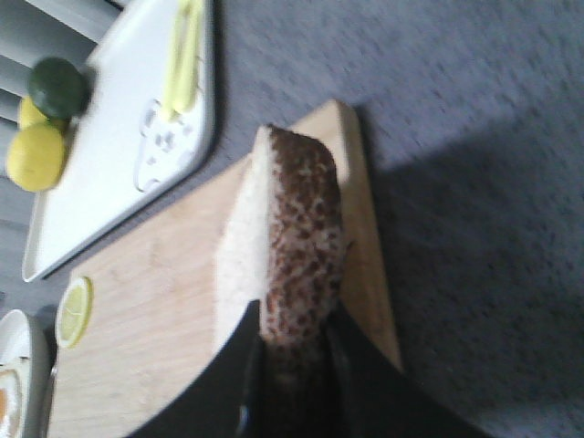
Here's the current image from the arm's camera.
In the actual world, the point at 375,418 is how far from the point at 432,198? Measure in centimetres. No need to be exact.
about 14 cm
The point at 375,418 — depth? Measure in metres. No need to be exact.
about 0.07 m
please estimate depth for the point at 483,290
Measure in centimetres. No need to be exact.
about 17 cm
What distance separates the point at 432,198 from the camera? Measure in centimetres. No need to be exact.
about 19 cm
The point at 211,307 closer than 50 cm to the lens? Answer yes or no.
yes
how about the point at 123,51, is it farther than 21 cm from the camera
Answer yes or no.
yes
